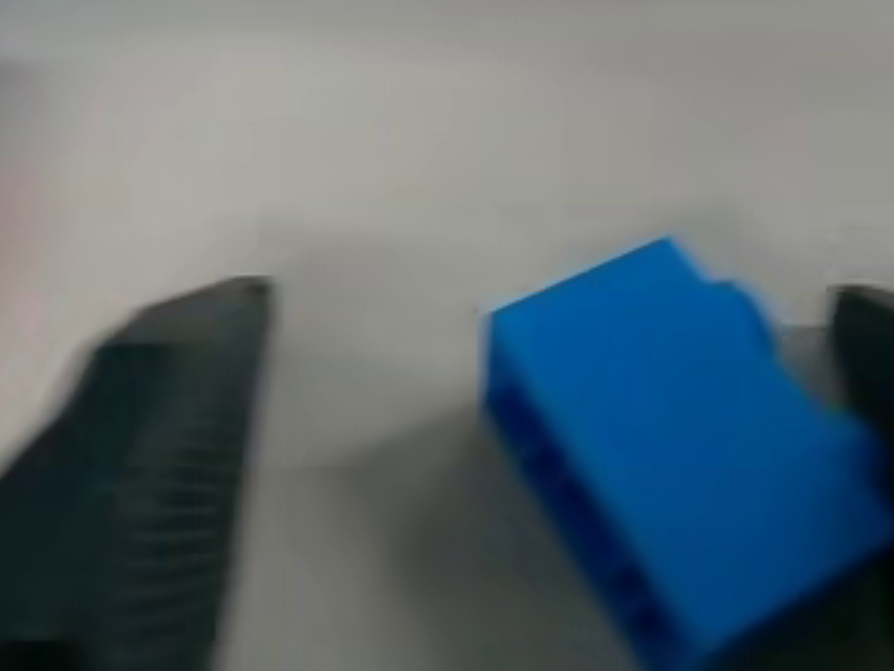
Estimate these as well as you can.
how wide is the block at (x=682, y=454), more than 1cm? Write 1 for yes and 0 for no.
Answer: 1
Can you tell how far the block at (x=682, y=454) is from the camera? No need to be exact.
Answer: Maybe 0.09m.
